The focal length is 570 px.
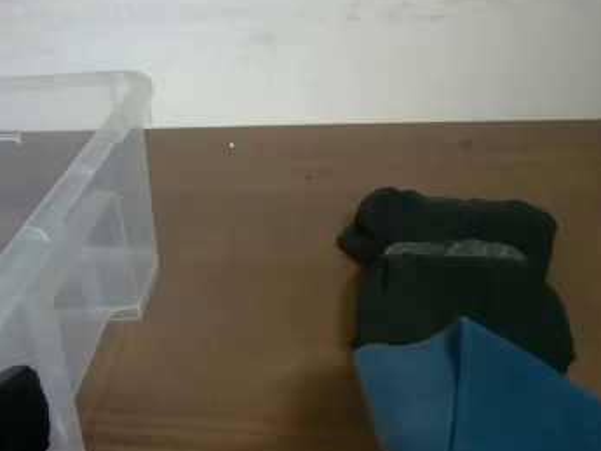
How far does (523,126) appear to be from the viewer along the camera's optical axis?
0.59 m

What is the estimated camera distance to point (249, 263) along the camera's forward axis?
0.42m

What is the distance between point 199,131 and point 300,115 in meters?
0.11

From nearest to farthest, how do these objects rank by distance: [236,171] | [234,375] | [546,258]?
[234,375] → [546,258] → [236,171]

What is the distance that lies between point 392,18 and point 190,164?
248mm

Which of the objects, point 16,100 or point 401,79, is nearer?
point 16,100

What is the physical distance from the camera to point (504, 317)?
0.996ft

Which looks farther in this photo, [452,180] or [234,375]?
[452,180]

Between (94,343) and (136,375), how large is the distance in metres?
0.04

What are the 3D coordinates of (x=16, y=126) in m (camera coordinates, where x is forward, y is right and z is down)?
(0.398, -0.200, -0.070)

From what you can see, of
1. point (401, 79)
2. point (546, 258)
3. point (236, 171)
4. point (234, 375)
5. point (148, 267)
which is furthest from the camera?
point (401, 79)

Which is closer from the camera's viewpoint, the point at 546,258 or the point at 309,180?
the point at 546,258

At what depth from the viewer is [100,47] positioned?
0.59 metres

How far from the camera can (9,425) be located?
0.268ft

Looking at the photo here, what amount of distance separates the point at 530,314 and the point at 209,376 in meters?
0.18

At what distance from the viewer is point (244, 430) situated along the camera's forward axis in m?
0.30

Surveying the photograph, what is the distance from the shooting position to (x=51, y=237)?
24.1 centimetres

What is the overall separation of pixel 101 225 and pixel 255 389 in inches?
5.21

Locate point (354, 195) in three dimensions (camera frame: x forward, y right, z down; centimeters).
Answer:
(49.0, 4.7, -2.6)

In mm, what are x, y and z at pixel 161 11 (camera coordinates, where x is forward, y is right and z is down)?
(562, -141, -217)

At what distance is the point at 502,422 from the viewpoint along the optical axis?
20.6 cm

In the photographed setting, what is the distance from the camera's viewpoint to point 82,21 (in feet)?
1.88

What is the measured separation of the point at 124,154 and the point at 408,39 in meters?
0.34
